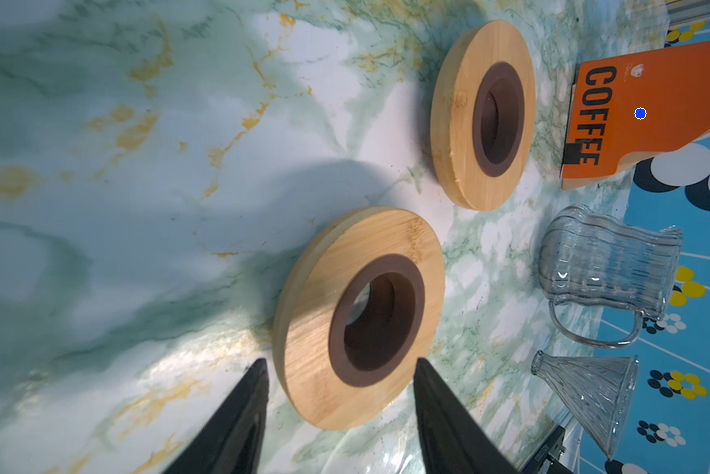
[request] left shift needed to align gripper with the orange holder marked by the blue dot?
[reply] No
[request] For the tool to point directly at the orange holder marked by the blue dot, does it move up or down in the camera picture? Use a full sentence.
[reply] As shown by the wrist cam, the gripper reaches the orange holder marked by the blue dot in aim by moving up.
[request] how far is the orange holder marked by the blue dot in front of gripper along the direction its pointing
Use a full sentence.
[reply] The along-axis distance from the fingertips to the orange holder marked by the blue dot works out to 0.198 m.
